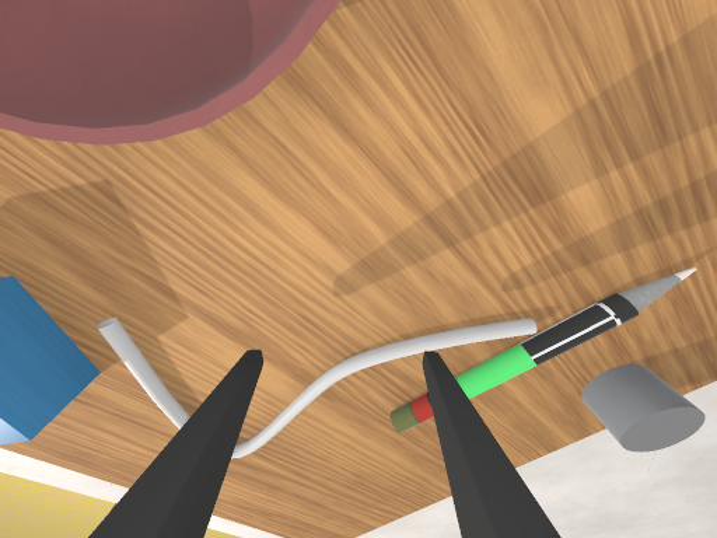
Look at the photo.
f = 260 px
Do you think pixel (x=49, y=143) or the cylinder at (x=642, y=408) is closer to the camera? pixel (x=49, y=143)
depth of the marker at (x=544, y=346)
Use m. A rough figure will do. 0.11 meters
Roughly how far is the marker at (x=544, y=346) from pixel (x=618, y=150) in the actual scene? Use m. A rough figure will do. 0.08 meters
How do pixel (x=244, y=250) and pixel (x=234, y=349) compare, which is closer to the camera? pixel (x=244, y=250)
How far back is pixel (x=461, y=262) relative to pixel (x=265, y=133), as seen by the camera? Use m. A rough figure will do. 0.02 meters
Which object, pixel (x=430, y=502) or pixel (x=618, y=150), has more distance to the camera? pixel (x=430, y=502)
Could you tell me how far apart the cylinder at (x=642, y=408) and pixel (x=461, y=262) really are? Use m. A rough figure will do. 0.11 meters
